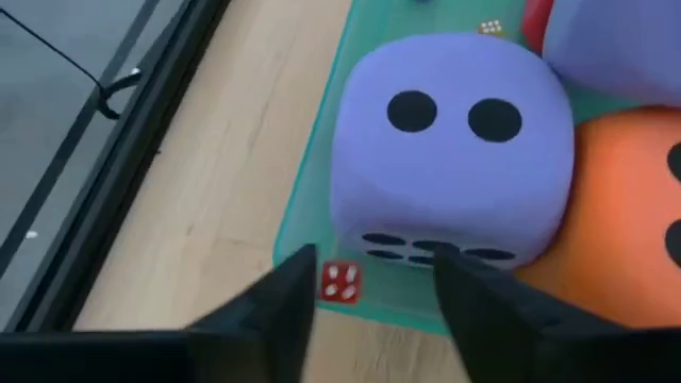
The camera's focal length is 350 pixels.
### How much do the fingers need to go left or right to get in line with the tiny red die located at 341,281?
left: 1.1 cm

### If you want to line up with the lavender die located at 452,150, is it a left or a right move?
right

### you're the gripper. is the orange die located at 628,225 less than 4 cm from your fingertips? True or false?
false

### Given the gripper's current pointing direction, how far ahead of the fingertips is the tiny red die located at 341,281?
about 0.9 cm

